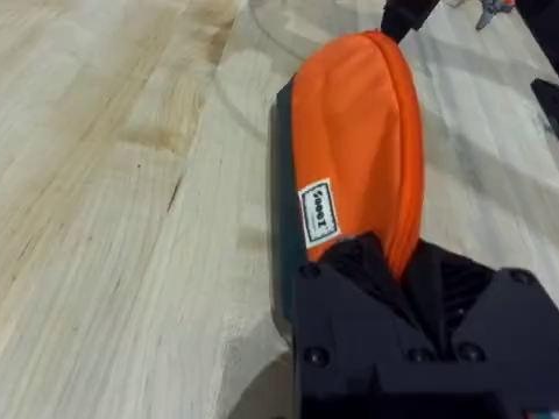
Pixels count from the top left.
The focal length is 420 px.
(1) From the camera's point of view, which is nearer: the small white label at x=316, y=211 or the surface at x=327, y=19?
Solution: small white label at x=316, y=211
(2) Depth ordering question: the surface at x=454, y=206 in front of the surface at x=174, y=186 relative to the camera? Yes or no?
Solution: no
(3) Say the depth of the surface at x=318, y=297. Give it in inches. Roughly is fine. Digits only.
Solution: 6
